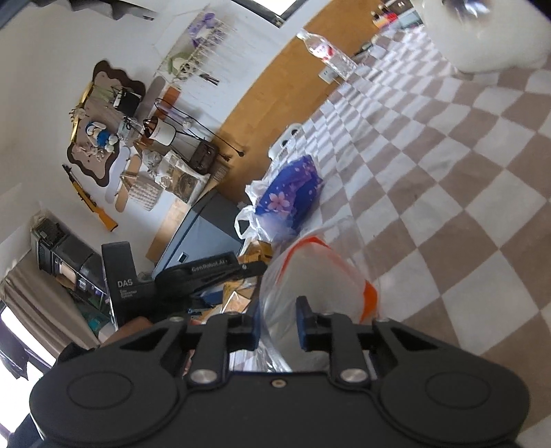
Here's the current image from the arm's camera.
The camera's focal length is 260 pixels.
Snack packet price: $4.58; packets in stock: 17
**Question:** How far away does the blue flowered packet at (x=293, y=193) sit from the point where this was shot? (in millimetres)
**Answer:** 289 mm

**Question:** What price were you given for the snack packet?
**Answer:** $4.58

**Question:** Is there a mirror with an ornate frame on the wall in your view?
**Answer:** Yes, a mirror with an ornate frame hangs on the wall.

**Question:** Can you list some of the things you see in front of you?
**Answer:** Checked cloth, clear bottle, floral packet, ornate mirror, black gripper

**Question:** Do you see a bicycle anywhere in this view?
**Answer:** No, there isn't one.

